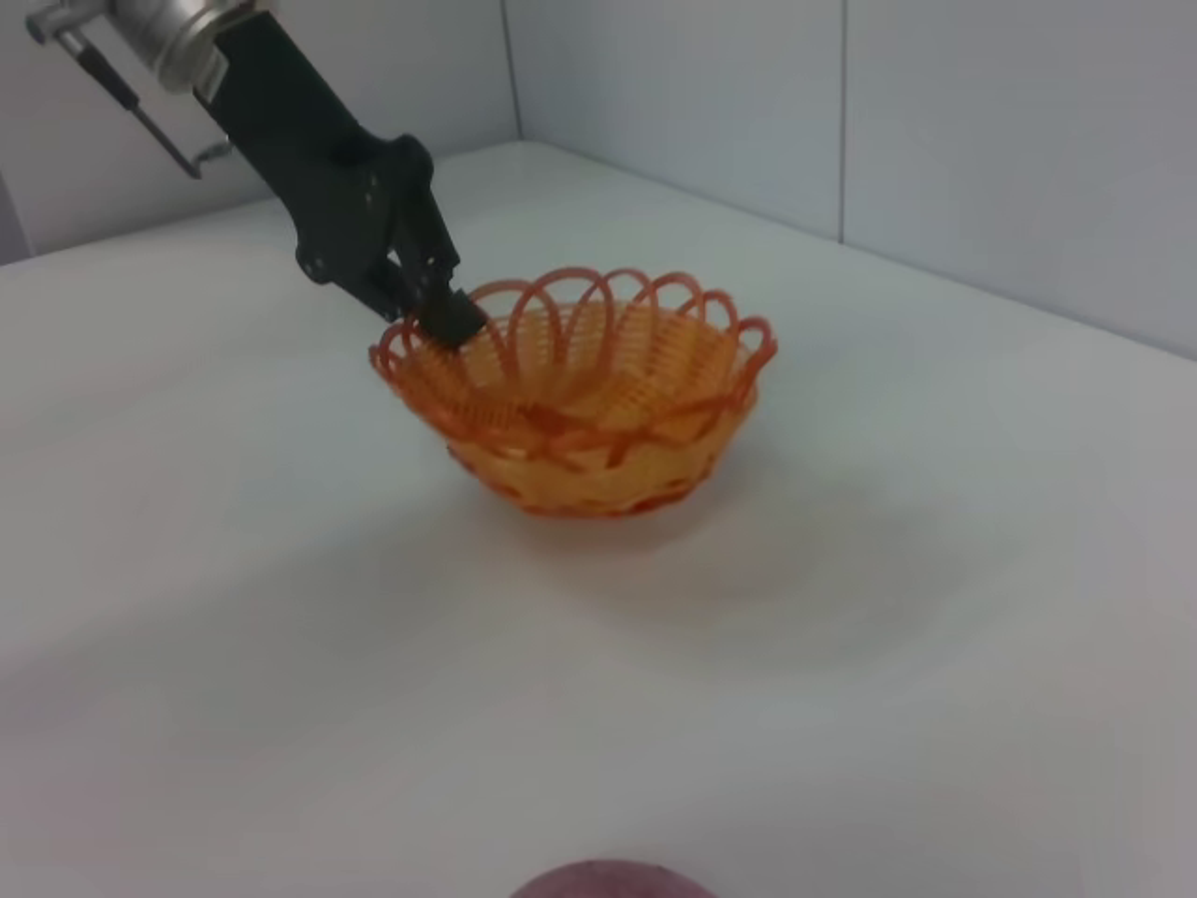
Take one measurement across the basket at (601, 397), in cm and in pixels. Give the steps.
Physical size ≈ 13.8 cm
Opposite edges: (392, 385), (756, 399)
Apparent size = √((756 - 392)² + (399 - 385)²) = 364 px
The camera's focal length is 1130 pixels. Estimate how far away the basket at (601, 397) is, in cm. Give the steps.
Distance = focal length · physical size / apparent size = 1130 · 13.8 / 364 = 42.8 cm
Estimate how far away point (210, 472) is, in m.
0.507
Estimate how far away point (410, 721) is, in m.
0.348
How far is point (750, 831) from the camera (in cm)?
29.6
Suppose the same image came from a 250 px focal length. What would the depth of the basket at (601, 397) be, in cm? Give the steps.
Distance = focal length · physical size / apparent size = 250 · 13.8 / 364 = 9.5 cm
